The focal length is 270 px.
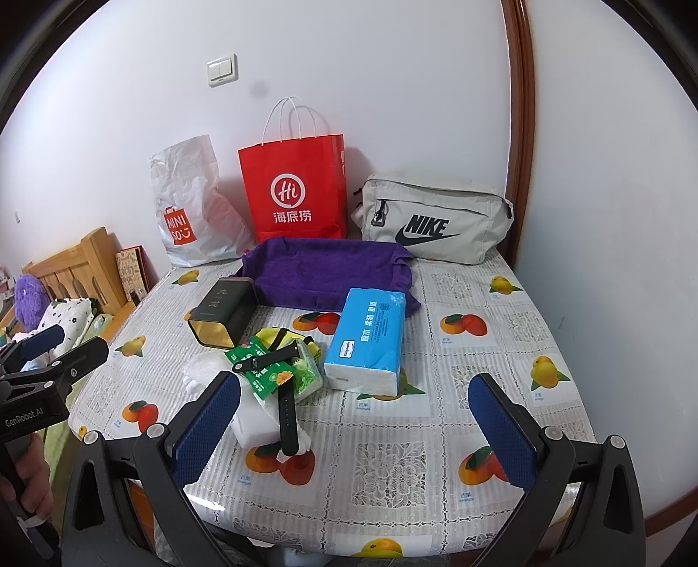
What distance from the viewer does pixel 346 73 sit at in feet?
1.654

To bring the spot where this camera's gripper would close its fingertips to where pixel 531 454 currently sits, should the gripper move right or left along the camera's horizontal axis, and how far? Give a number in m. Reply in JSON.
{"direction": "right", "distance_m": 0.051}

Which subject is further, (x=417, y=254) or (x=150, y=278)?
(x=150, y=278)

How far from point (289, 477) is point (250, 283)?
327mm

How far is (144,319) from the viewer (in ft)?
1.536

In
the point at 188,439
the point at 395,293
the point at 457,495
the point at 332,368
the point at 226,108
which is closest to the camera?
the point at 188,439

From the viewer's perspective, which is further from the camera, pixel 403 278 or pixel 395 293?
pixel 403 278

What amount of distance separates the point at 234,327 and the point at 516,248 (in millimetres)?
778

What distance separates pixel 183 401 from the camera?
317 millimetres

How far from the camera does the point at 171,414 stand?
0.975 feet

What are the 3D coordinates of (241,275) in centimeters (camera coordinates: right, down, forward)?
(-23.9, -4.6, 53.2)

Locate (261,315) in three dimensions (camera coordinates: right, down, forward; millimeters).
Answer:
(-171, 33, 471)

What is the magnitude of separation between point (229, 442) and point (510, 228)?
0.847 m

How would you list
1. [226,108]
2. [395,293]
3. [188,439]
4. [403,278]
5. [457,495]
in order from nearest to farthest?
[188,439]
[457,495]
[395,293]
[403,278]
[226,108]

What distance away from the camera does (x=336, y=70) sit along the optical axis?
0.498m

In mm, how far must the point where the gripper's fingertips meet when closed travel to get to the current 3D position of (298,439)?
196

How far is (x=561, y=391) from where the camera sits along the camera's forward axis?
0.292 metres

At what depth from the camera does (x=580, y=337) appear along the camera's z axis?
43.2 cm

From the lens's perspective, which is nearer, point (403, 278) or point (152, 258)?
point (403, 278)

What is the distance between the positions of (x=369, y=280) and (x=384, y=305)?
0.160m

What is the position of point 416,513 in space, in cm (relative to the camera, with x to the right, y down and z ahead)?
(6.4, 22.2, 20.4)

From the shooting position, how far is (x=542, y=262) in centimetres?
58.5

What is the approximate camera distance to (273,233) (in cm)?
64.6

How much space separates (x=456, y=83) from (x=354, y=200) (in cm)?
44.8

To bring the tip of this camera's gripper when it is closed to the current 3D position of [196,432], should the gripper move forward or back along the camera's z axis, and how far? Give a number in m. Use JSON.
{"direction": "back", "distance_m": 0.060}

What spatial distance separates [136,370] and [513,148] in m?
1.026

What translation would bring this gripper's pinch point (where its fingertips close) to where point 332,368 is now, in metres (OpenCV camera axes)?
(-0.027, 0.050, 0.186)
